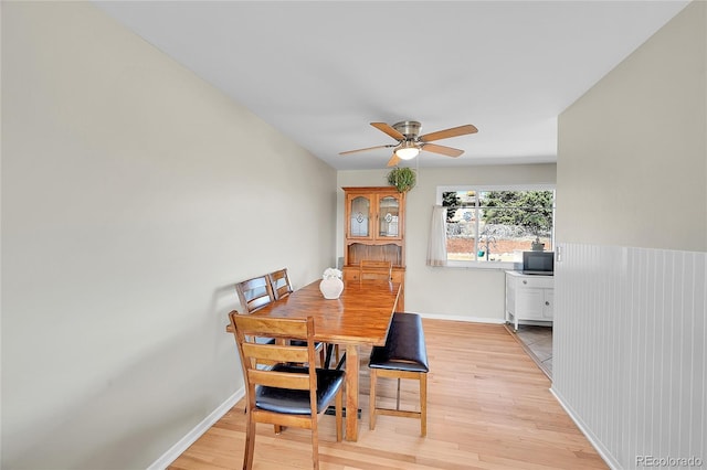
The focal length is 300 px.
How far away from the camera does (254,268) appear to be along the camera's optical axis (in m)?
2.66

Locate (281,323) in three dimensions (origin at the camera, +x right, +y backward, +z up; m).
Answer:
(-0.35, -1.44, -0.43)

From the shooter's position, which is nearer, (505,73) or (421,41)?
(421,41)

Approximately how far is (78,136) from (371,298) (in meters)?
2.07

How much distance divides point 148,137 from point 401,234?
136 inches

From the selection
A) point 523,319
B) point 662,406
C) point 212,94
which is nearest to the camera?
point 662,406

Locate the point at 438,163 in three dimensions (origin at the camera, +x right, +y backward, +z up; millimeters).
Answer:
(1231, -4371, 1038)

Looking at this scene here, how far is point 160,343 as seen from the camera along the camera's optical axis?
170 centimetres

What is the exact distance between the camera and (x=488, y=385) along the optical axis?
8.70 feet

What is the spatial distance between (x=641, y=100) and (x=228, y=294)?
111 inches

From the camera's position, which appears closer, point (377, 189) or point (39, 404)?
point (39, 404)

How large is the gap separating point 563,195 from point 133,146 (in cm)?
299

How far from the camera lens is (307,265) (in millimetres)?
3924

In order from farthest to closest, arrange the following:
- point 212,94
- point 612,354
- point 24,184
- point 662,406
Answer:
point 212,94, point 612,354, point 662,406, point 24,184

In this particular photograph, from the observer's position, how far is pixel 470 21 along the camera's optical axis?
4.56 ft

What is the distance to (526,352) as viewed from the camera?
11.1ft

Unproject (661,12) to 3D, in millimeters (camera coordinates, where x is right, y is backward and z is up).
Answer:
(1366, -1332, 988)

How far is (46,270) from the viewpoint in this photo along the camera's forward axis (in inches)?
46.8

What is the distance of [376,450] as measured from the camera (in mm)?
1857

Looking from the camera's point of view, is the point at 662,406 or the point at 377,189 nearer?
the point at 662,406

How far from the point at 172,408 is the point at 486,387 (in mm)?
2401

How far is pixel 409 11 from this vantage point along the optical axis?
1.33 m

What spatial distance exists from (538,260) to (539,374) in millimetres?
1851
